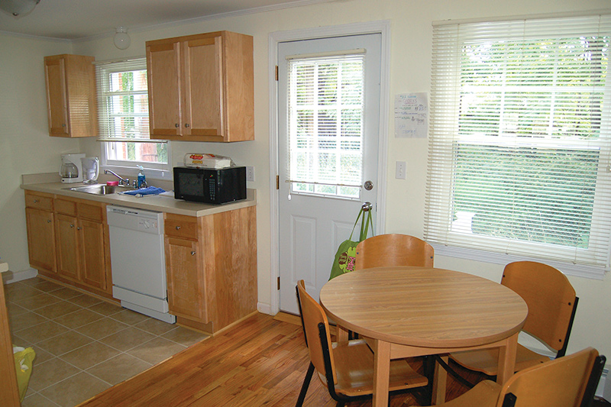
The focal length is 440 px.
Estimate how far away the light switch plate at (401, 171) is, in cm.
299.8
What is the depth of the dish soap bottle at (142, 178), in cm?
431.2
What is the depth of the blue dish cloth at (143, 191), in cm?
400.4
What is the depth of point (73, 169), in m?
4.652
